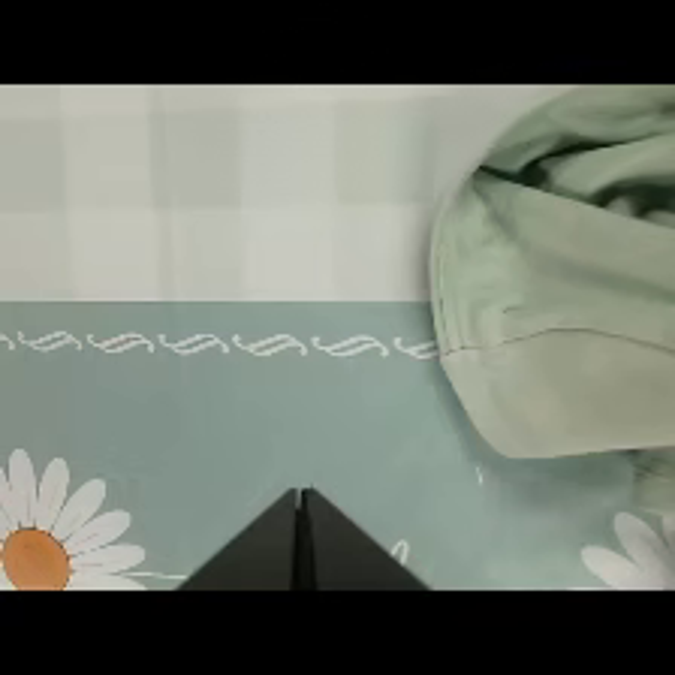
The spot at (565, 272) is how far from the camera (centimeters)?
28.8

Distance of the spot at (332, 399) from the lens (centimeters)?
32.0

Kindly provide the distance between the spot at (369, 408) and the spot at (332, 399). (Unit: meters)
0.017

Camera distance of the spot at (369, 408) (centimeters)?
31.8

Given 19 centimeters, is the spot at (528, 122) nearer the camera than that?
no

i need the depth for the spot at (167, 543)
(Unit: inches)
13.9

